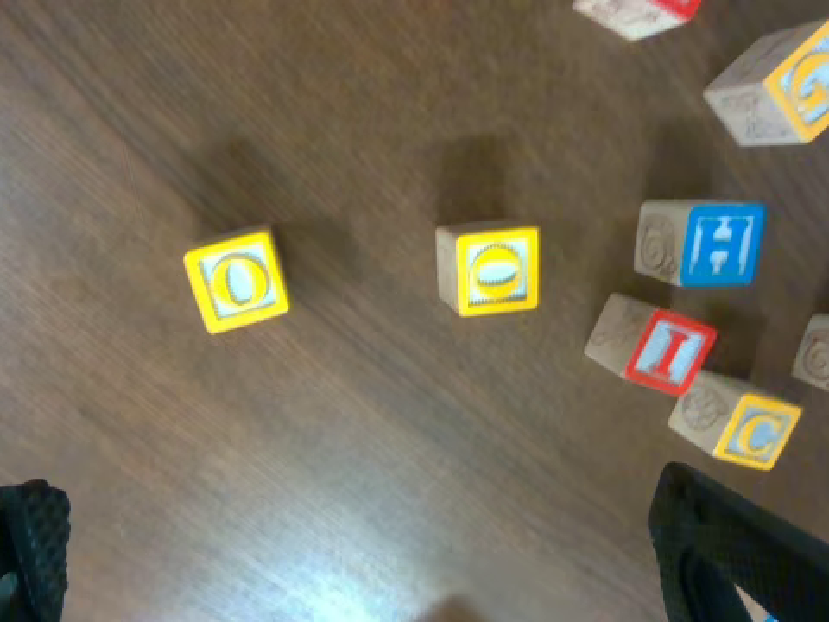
Where is the wooden cube at (x=788, y=87) vertically relative to where my hand is pointing, in the wrist camera image (cm)? Digits only. Positive means down. -> -5.7
Tell me the distance from the viewpoint to the wooden cube at (x=788, y=87). (Unit: cm) Digits only. -> 19.6
distance left right from fingers to the wooden cube at (x=788, y=87) (cm)? Digits only. Count right as positive. -> 15.9
